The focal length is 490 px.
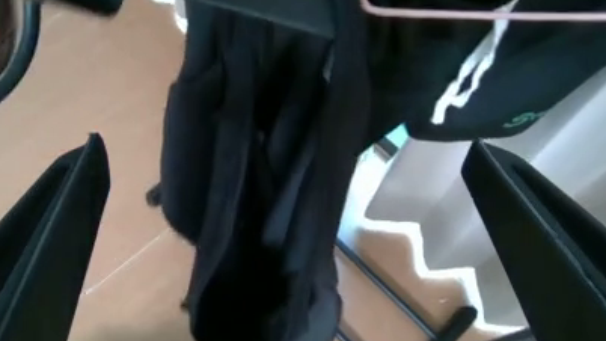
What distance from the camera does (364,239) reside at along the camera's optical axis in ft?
4.298

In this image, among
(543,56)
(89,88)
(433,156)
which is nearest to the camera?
(543,56)

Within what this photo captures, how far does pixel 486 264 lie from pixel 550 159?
1.638 feet

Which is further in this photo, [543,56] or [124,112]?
[124,112]

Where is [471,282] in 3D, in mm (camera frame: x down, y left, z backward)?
(287, -424, -1279)

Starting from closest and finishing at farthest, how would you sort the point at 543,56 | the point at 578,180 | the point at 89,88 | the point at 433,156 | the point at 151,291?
the point at 543,56, the point at 578,180, the point at 433,156, the point at 151,291, the point at 89,88

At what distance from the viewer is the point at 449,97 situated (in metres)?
0.493

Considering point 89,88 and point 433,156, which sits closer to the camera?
point 433,156

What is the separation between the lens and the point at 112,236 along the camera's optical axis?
4.077 ft

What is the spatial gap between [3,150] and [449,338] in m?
1.300

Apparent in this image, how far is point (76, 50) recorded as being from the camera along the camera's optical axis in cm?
148.7

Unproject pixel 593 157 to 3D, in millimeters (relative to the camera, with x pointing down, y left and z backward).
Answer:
(-18, -427, -764)

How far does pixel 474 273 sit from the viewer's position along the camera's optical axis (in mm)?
1268

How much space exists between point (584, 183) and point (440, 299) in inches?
21.29

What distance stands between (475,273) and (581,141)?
0.620m

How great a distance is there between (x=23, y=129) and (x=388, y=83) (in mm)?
1213

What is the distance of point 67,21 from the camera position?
1525 mm

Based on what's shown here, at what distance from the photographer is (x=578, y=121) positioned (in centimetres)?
68.9

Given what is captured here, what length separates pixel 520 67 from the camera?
1.900ft

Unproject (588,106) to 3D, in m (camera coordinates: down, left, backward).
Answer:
(-0.081, -0.361, -0.658)

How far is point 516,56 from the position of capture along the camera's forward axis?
0.560 meters

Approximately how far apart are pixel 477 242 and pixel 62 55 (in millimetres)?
1298

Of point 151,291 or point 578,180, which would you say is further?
point 151,291
